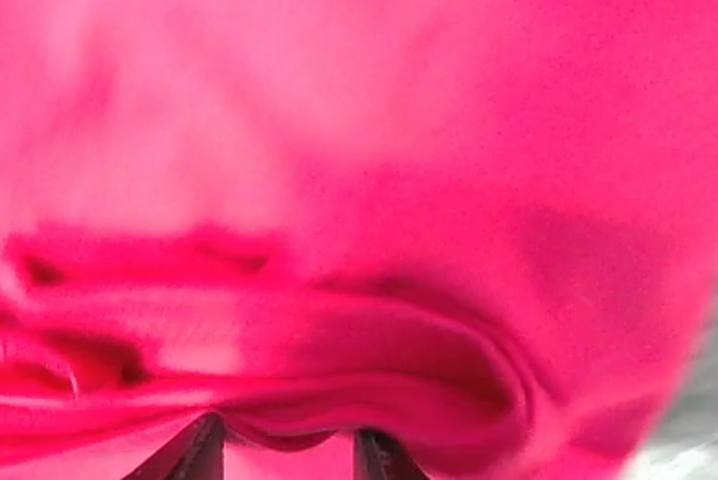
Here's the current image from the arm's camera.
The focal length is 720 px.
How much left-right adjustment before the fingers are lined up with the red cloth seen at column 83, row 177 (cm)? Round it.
4 cm left
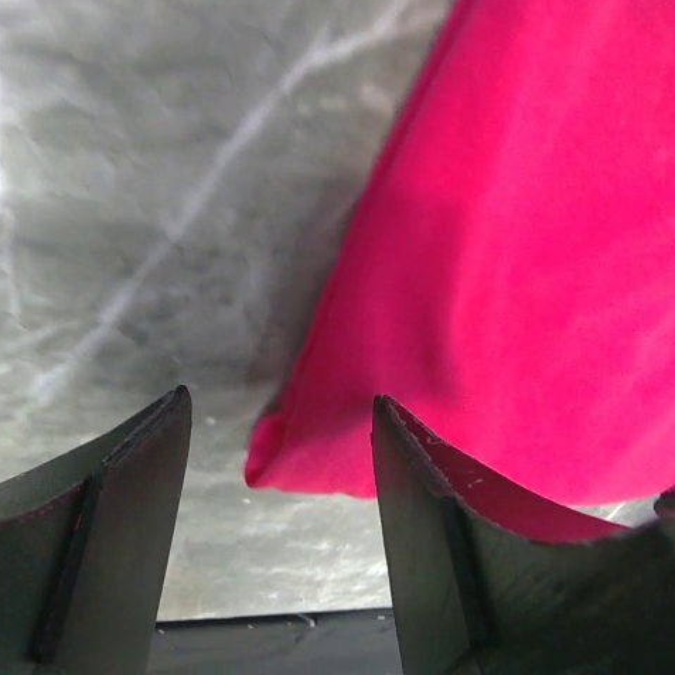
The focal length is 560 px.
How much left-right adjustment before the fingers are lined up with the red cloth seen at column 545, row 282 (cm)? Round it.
8 cm right
